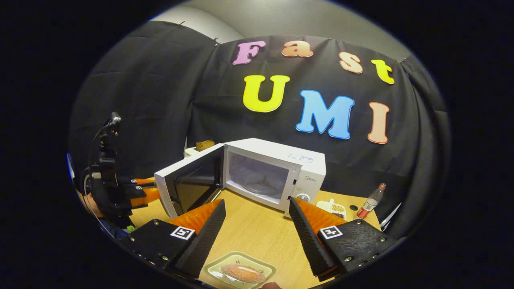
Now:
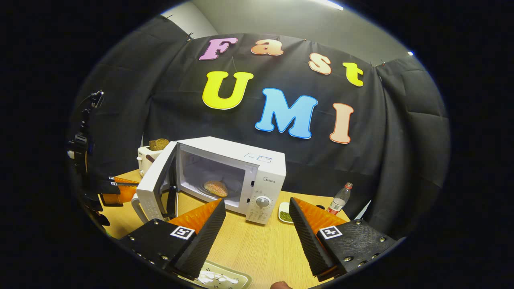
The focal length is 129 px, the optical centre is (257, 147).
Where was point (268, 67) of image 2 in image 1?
[301, 69]
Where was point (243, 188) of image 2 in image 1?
[286, 186]
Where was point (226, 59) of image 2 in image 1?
[260, 62]
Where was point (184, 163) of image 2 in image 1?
[230, 163]
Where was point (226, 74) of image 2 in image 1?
[263, 77]
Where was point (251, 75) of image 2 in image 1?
[287, 78]
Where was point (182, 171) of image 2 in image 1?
[228, 170]
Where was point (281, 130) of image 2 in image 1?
[321, 131]
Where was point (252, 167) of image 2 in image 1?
[295, 167]
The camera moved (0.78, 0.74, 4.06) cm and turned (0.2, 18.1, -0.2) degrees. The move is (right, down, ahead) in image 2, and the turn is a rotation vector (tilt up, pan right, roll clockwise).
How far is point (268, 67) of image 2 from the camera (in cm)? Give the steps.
In image 1: (301, 69)
Lens distortion: too large to triangulate
Estimated depth ≈ 70.8 cm
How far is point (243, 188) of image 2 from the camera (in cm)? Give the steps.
In image 1: (286, 186)
Lens distortion: too large to triangulate
Estimated depth ≈ 37.1 cm
